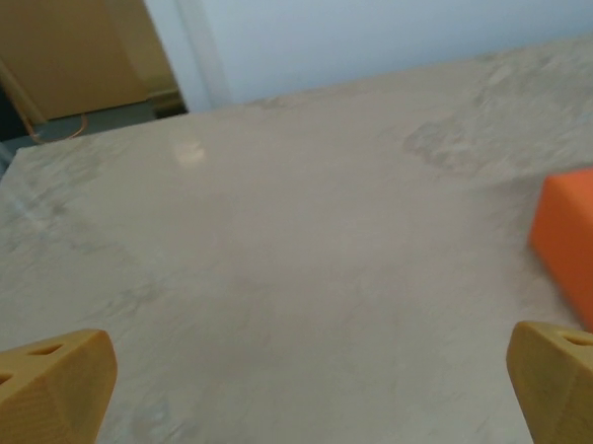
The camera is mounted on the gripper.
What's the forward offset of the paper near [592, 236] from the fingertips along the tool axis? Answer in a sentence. Looking down the gripper's axis, the fingertips are behind the paper near [592, 236] by 0.127 metres.
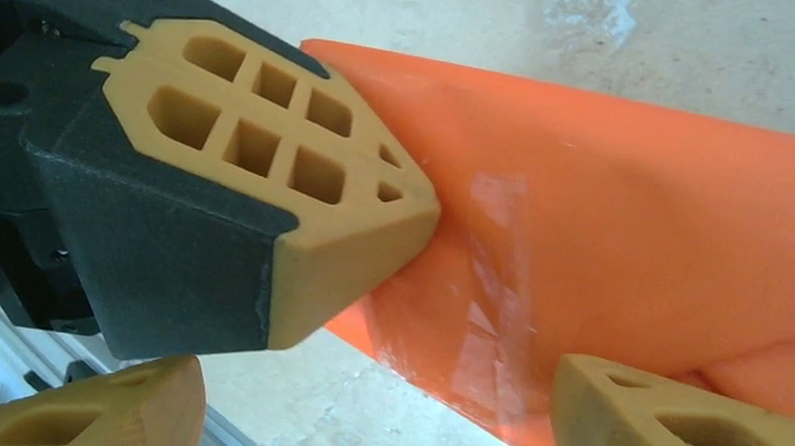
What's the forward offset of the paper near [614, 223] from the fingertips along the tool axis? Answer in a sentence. Looking down the gripper's axis, the fingertips are behind the paper by 0.010 metres.
